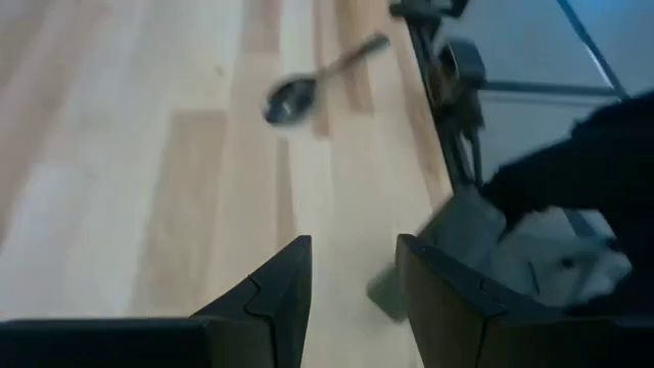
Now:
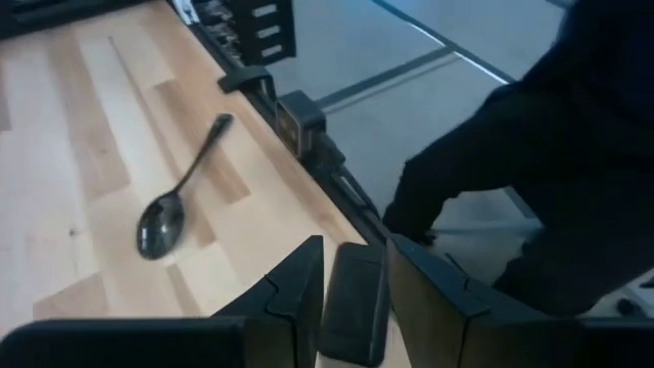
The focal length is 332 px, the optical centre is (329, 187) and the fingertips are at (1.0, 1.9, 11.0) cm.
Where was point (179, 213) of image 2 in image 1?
[307, 98]
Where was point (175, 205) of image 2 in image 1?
[305, 90]
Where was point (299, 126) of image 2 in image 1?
[458, 73]
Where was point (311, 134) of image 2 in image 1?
[462, 87]
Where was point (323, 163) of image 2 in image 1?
[458, 117]
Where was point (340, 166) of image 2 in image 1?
[473, 129]
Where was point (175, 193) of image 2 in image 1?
[313, 81]
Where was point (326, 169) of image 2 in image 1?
[457, 124]
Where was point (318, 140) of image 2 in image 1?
[467, 95]
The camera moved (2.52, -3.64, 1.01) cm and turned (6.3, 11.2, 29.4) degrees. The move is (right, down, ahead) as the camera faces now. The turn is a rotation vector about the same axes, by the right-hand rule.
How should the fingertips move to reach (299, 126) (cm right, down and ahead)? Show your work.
In image 1: (458, 73)
Lens distortion: small
With the camera's turn undone = (458, 73) rotated by (-6.3, -11.2, -29.4) degrees = (330, 86)
Shift in y = 86 - 126 = -40 px
Pixels from centre = 86 - 187 = -101 px
Depth = (focal length · move down - pixels from centre · move ahead) / shift = (332 · (-3.64) - (-101) · 1.01) / (-40) = (-1208.48 - (-102.01)) / (-40) = -1106.47 / (-40) = 27.7 cm
Right of the camera = (x - centre x) · depth / focal length = (299 - 329) · 27.7 / 332 = -2.5 cm
Down from the camera = (y - centre y) · depth / focal length = (126 - 187) · 27.7 / 332 = -5.1 cm
From the fingertips = (right, down, depth) - fingertips = (-2.5, -5.1, 27.7) - (1.0, 1.9, 11.0) = (-3.5, -7.0, 16.7) cm
Between the fingers? no
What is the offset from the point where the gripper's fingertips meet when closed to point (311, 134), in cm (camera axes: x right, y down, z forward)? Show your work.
In image 1: (462, 87)
Lens distortion: small
With the camera's turn undone = (462, 87) rotated by (-6.3, -11.2, -29.4) degrees = (339, 95)
Shift in y = 95 - 134 = -39 px
Pixels from centre = 95 - 187 = -92 px
Depth = (focal length · move down - pixels from centre · move ahead) / shift = (332 · (-3.64) - (-92) · 1.01) / (-39) = (-1208.48 - (-92.92)) / (-39) = -1115.56 / (-39) = 28.6 cm
Right of the camera = (x - centre x) · depth / focal length = (311 - 329) · 28.6 / 332 = -1.6 cm
Down from the camera = (y - centre y) · depth / focal length = (134 - 187) · 28.6 / 332 = -4.6 cm
From the fingertips = (right, down, depth) - fingertips = (-1.6, -4.6, 28.6) - (1.0, 1.9, 11.0) = (-2.6, -6.5, 17.6) cm
Between the fingers? no
